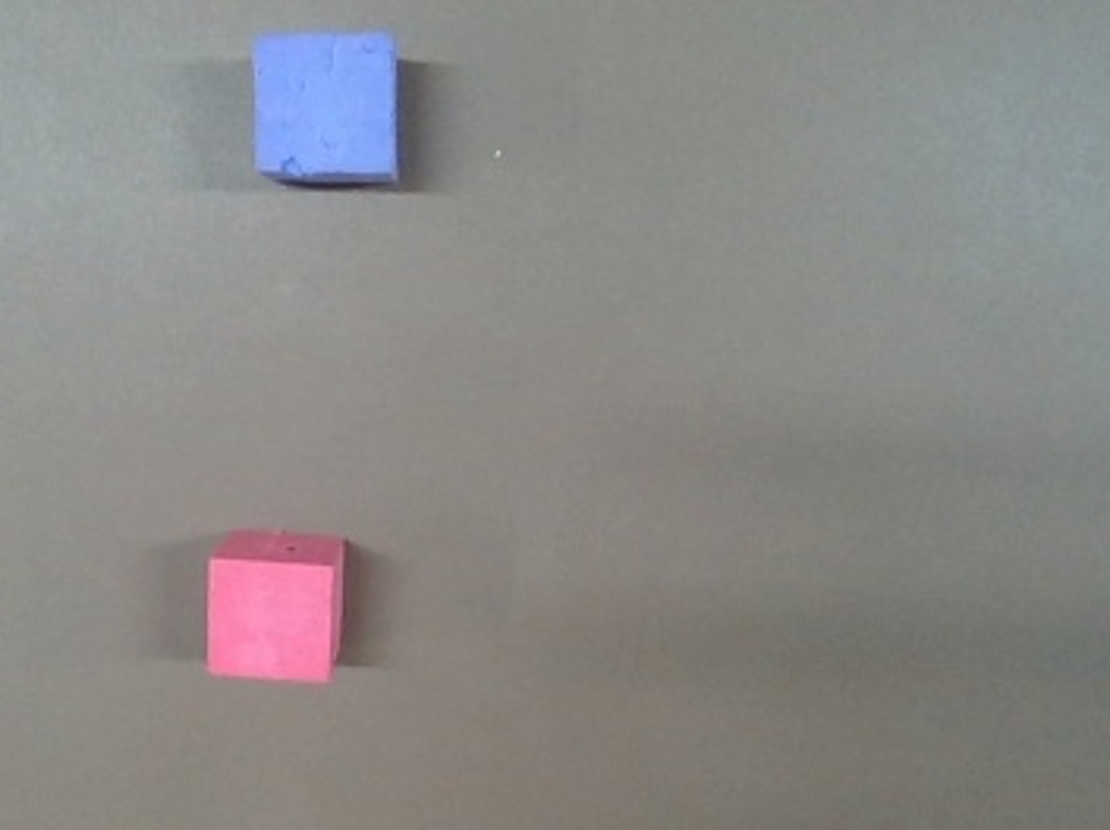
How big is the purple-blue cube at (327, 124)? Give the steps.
Actual size ≈ 6.2 cm
Opposite edges: (327, 33), (327, 180)
Apparent size = 180 − 33 = 147 px
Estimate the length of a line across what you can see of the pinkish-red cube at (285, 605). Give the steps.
Actual size ≈ 6.3 cm
Opposite edges: (210, 602), (342, 609)
Apparent size = √((342 − 210)² + (609 − 602)²) = 132 px
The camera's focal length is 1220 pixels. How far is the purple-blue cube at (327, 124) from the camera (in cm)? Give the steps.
Depth = focal length × actual size ÷ apparent size = 1220 × 6.2 ÷ 147 = 51.5 cm
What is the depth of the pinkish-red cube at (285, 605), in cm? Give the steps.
Depth = focal length × actual size ÷ apparent size = 1220 × 6.3 ÷ 132 = 58.2 cm
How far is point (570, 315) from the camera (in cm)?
60.6
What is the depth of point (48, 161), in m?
0.598
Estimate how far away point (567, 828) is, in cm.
66.4
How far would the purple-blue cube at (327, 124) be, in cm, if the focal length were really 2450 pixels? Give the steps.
Depth = focal length × actual size ÷ apparent size = 2450 × 6.2 ÷ 147 = 103.3 cm
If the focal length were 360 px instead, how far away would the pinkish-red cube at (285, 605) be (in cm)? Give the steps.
Depth = focal length × actual size ÷ apparent size = 360 × 6.3 ÷ 132 = 17.2 cm
